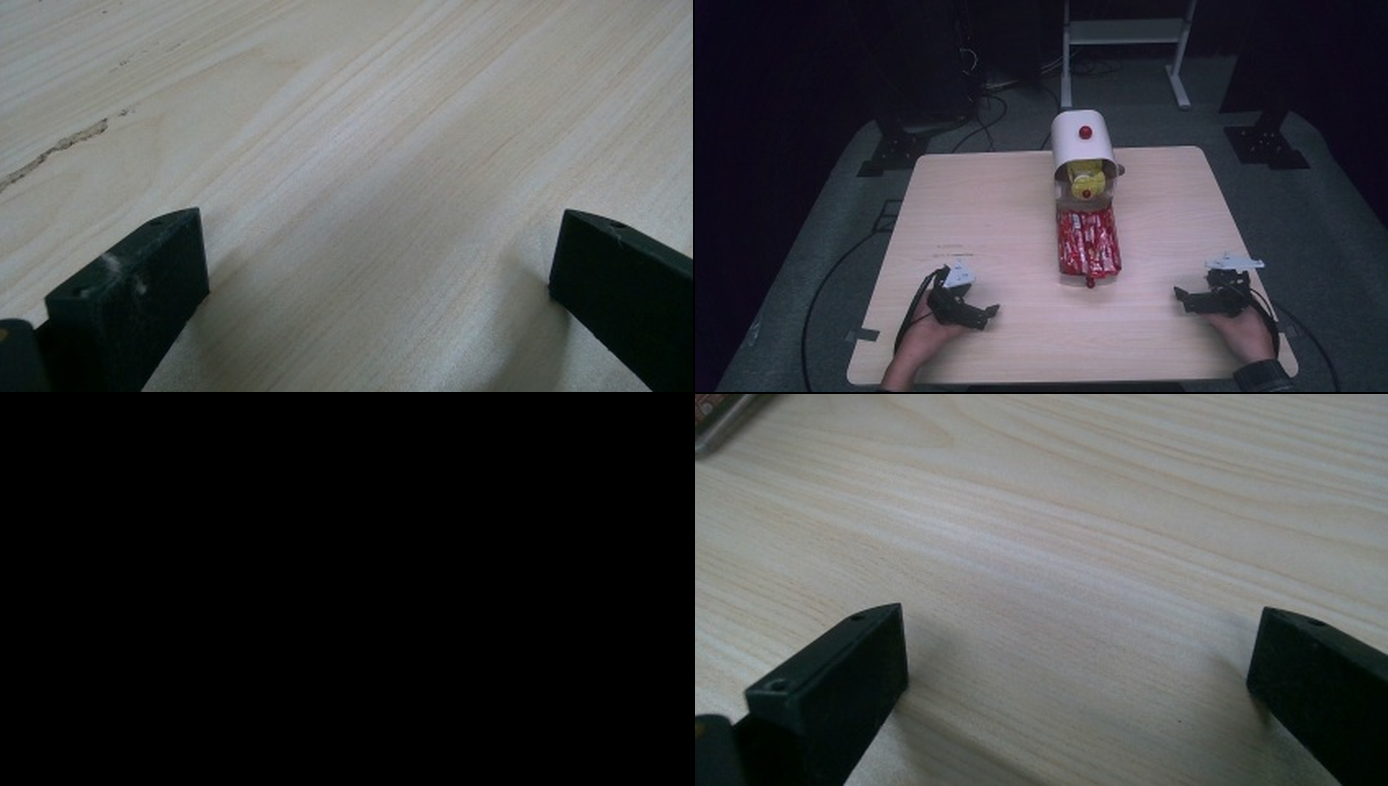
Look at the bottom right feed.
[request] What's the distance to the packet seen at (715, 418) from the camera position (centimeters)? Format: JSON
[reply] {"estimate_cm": 13.2}
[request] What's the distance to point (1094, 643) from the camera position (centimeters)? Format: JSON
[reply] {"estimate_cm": 10.1}
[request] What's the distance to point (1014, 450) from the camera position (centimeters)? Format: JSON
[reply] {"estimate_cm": 13.6}
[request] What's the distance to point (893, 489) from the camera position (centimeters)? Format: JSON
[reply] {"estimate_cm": 12.7}
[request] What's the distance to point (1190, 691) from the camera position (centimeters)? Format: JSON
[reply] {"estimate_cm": 9.5}
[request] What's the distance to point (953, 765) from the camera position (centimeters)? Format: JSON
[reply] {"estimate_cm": 8.7}
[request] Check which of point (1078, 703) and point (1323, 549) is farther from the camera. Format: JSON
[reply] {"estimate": "point (1323, 549)"}
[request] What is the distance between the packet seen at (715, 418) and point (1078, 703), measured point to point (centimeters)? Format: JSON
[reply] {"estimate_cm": 16.5}
